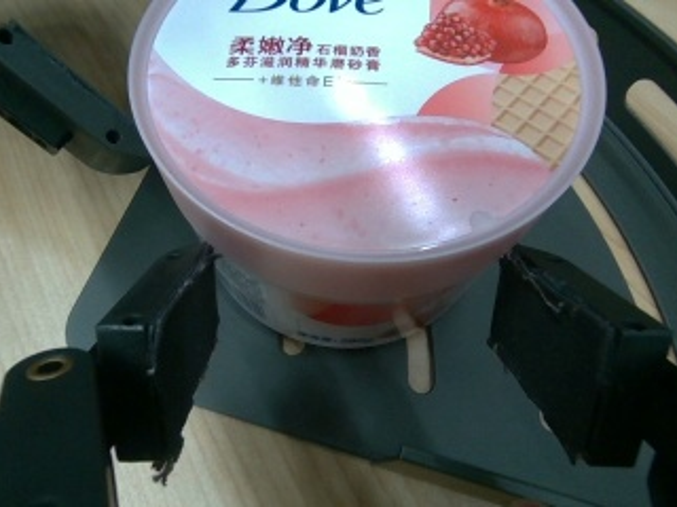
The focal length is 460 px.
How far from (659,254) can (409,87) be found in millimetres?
140

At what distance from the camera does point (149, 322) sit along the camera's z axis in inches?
2.49

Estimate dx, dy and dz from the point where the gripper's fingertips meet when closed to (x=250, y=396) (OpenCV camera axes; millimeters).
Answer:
(-28, 34, 22)

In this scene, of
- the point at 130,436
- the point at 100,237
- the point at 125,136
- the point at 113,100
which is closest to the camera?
the point at 130,436

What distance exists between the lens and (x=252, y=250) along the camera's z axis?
0.07 meters

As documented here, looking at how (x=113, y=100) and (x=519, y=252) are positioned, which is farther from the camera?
(x=113, y=100)

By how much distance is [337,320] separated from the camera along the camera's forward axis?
9.5 cm

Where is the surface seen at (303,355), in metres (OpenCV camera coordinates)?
(-0.011, 0.032, 0.142)

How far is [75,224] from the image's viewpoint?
0.507 feet

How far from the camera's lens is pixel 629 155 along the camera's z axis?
0.609ft

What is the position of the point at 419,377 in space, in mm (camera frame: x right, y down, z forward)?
(25, 38, 143)

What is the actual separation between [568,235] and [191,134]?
144mm

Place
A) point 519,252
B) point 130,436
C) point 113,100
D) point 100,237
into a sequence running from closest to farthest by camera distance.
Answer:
1. point 130,436
2. point 519,252
3. point 100,237
4. point 113,100

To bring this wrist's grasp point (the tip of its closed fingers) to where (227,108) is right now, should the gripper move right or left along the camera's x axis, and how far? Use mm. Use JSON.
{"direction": "left", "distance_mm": 20}

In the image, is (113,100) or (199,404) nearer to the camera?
(199,404)

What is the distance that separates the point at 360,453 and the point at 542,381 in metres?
0.07

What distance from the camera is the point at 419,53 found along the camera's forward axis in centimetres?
8.1

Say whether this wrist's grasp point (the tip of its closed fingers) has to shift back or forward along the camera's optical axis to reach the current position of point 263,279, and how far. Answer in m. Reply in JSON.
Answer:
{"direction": "back", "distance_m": 0.029}

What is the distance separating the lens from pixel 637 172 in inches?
7.22

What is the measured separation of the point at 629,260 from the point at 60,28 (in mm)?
249

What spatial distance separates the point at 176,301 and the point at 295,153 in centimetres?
3.0

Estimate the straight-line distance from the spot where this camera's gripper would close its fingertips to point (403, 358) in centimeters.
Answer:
4.4

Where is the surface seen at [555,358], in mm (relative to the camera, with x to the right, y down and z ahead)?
(36, 18, 80)

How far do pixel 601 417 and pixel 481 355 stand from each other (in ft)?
0.25

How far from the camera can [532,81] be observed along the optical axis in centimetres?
8.1

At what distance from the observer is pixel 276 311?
100mm

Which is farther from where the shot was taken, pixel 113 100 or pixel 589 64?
pixel 113 100
